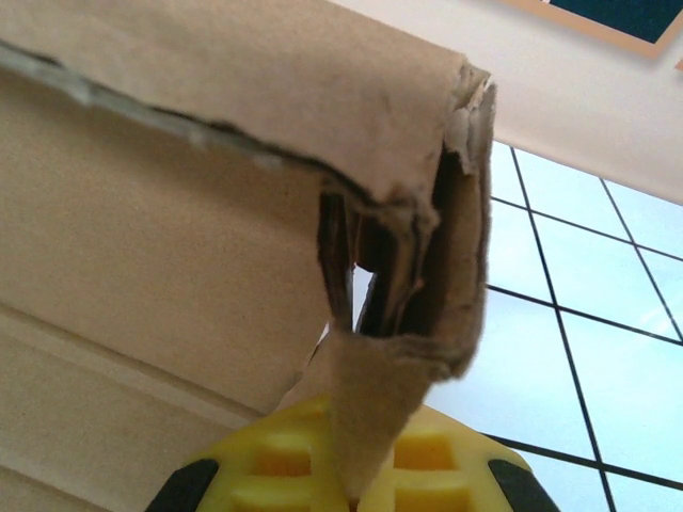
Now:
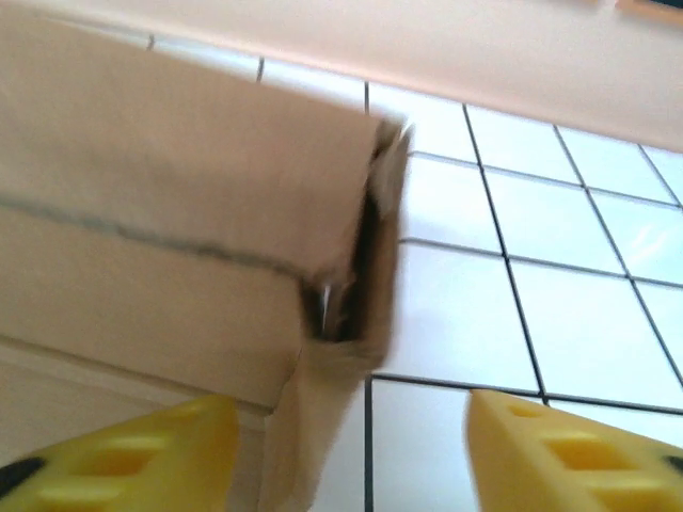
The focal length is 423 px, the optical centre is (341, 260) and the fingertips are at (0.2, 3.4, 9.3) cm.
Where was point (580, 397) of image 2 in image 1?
[643, 474]
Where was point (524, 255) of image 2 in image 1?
[575, 308]
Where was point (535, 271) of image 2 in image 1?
[587, 325]
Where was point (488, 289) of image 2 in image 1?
[537, 339]
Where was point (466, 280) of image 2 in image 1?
[515, 326]
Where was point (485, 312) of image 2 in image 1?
[535, 363]
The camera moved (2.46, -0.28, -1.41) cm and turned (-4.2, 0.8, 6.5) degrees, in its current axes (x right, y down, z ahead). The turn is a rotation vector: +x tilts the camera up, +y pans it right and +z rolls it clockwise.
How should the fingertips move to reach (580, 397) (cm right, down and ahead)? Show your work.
In image 1: (643, 474)
Lens distortion: small
Without the rotation = (643, 474) rotated by (4.2, -0.8, -6.5) degrees = (645, 401)
Parallax in x = 645 − 580 = 65 px
Pixels from centre = 645 − 341 = 304 px
Depth = (focal length × move right − pixels from centre × move ahead) / parallax = (423 × 2.46 − 304 × (-1.41)) / 65 = (1040.58 − (-428.64)) / 65 = 1469.22 / 65 = 22.6 cm
Right of the camera ≈ 12.9 cm
Down from the camera ≈ 7.4 cm
Offset = (right, down, depth) − fingertips = (12.9, 7.4, 22.6) − (0.2, 3.4, 9.3) = (12.7, 4.0, 13.3) cm
Between the fingers? no
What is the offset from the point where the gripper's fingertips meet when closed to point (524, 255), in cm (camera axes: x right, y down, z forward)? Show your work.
In image 1: (575, 308)
Lens distortion: small
Without the rotation = (575, 308) rotated by (4.2, -0.8, -6.5) degrees = (569, 251)
Parallax in x = 569 − 524 = 45 px
Pixels from centre = 569 − 341 = 228 px
Depth = (focal length × move right − pixels from centre × move ahead) / parallax = (423 × 2.46 − 228 × (-1.41)) / 45 = (1040.58 − (-321.48)) / 45 = 1362.06 / 45 = 30.3 cm
Right of the camera = (x − centre x) × depth / focal length = (524 − 341) × 30.3 / 423 = 13.1 cm
Down from the camera = (y − centre y) × depth / focal length = (255 − 260) × 30.3 / 423 = -0.4 cm
Offset = (right, down, depth) − fingertips = (13.1, -0.4, 30.3) − (0.2, 3.4, 9.3) = (12.9, -3.8, 21.0) cm
Between the fingers? no
